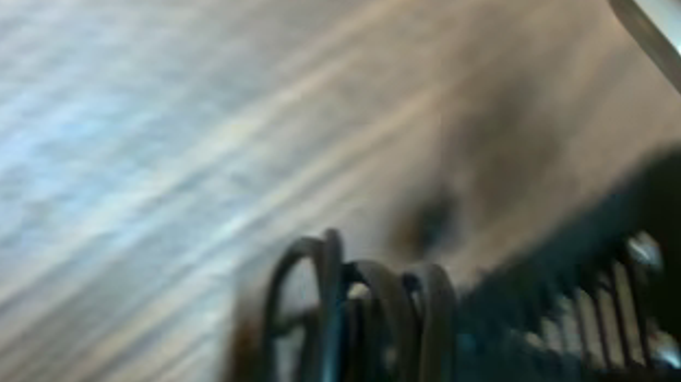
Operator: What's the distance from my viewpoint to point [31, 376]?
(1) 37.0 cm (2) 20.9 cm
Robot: (2)
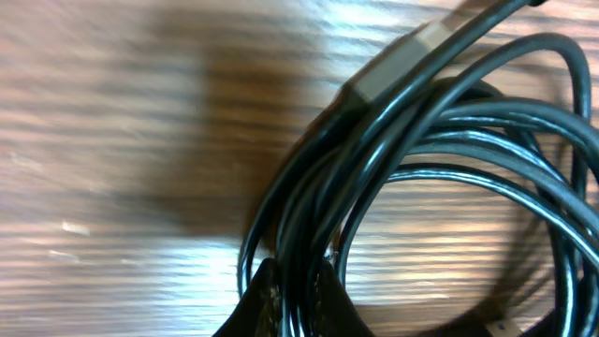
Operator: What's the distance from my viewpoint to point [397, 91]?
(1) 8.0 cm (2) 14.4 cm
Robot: (1)
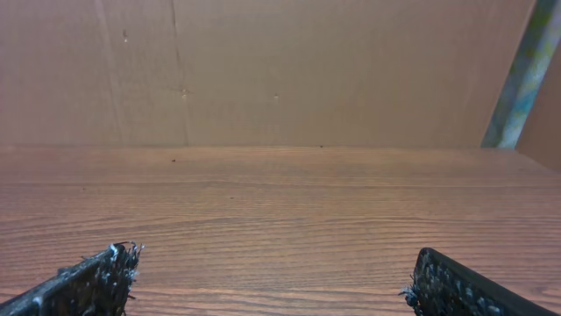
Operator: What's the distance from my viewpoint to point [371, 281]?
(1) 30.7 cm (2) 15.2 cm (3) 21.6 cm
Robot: (1)
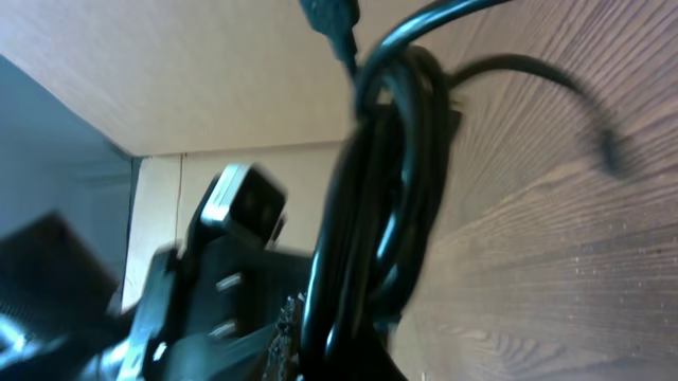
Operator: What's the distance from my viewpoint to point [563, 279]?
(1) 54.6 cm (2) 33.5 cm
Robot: (2)
